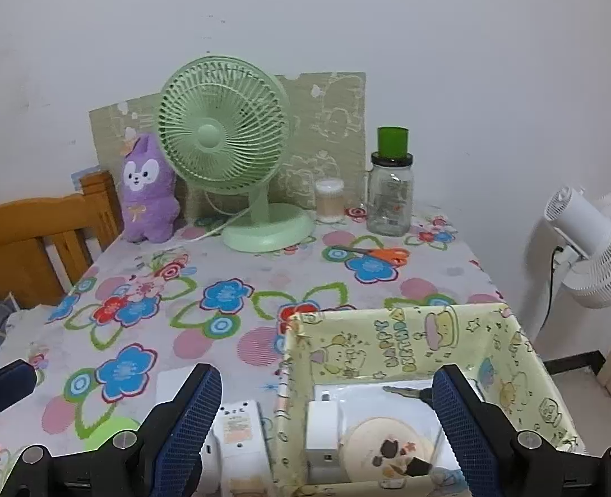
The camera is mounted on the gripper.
Range to the green fan near (231, 148)? Answer: About 460 mm.
Give me the depth of the counter near (239, 333). Answer: About 410 mm.
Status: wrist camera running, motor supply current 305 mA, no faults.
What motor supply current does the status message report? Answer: The status message reports a motor supply current of 305 mA.
Could you estimate how far the spot near (239, 451) is from the camera? Answer: About 250 mm.
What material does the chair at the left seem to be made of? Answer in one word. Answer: Wood
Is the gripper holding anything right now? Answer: No, the gripper's fingers are open with nothing held between them.
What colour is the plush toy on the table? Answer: Mostly purple
Okay, the point at (394, 438) versus the yellow patterned box near (407, 339): which one's closer to the camera? Answer: The point at (394, 438).
